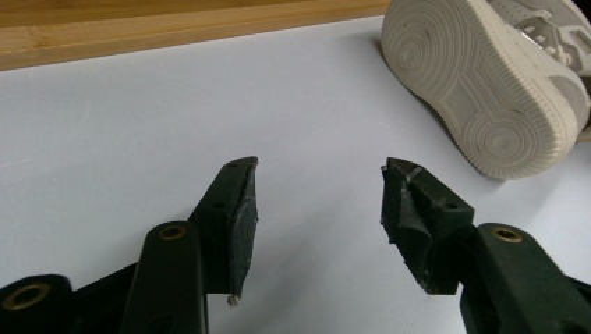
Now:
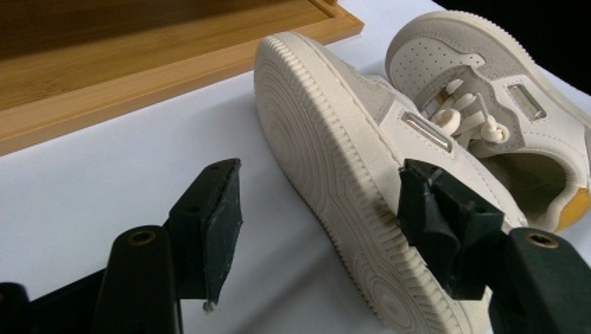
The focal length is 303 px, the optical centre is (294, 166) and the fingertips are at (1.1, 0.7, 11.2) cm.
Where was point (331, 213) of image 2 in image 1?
[452, 93]
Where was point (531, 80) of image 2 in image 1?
[586, 29]
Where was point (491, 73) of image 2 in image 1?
[557, 22]
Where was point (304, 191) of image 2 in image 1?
[426, 87]
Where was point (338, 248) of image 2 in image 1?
[449, 128]
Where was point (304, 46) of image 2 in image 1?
out of view
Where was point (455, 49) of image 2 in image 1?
[528, 6]
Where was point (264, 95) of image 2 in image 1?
[405, 17]
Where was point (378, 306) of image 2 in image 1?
[483, 155]
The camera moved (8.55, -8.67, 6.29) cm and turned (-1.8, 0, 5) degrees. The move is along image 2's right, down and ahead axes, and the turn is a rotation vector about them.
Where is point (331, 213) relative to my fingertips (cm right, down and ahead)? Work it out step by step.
Match in image 1: (452, 93)
Lens distortion: small
Corrected for the turn = (452, 93) rotated by (1.8, 0, -5) degrees = (446, 69)
Shift in y = 69 − 213 = -144 px
Pixels from centre = 69 − 166 = -97 px
Depth = (focal length × move down − pixels from centre × move ahead) / shift = (303 × (-8.67) − (-97) × 6.29) / (-144) = (-2627.01 − (-610.13)) / (-144) = -2016.88 / (-144) = 14.0 cm
Right of the camera = (x − centre x) × depth / focal length = (331 − 294) × 14.0 / 303 = 1.7 cm
Down from the camera = (y − centre y) × depth / focal length = (213 − 166) × 14.0 / 303 = 2.2 cm
Offset = (right, down, depth) − fingertips = (1.7, 2.2, 14.0) − (1.1, 0.7, 11.2) = (0.6, 1.5, 2.8) cm
If I closed now, would that point be between the fingertips? no
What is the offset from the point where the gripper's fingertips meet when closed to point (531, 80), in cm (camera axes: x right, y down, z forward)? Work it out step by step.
Match in image 1: (586, 29)
Lens distortion: small
Corrected for the turn = (586, 29) rotated by (1.8, 0, -5) degrees = (577, -8)
Shift in y = -8 − 80 = -88 px
Pixels from centre = -8 − 166 = -174 px
Depth = (focal length × move down − pixels from centre × move ahead) / shift = (303 × (-8.67) − (-174) × 6.29) / (-88) = (-2627.01 − (-1094.46)) / (-88) = -1532.55 / (-88) = 17.4 cm
Right of the camera ≈ 13.8 cm
Down from the camera ≈ -5.1 cm
Offset = (right, down, depth) − fingertips = (13.8, -5.1, 17.4) − (1.1, 0.7, 11.2) = (12.7, -5.8, 6.2) cm
If I closed now, would that point be between the fingertips? no
